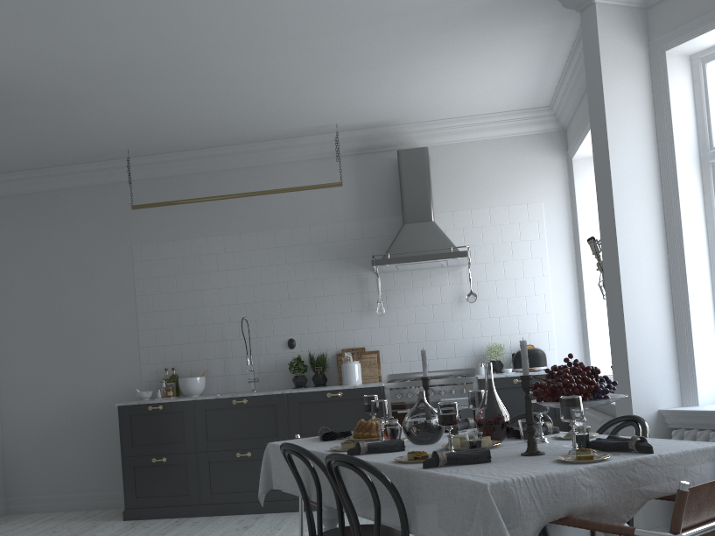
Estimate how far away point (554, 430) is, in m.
3.50
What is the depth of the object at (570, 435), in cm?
334.0
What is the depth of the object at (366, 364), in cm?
717.5
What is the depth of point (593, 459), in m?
2.67
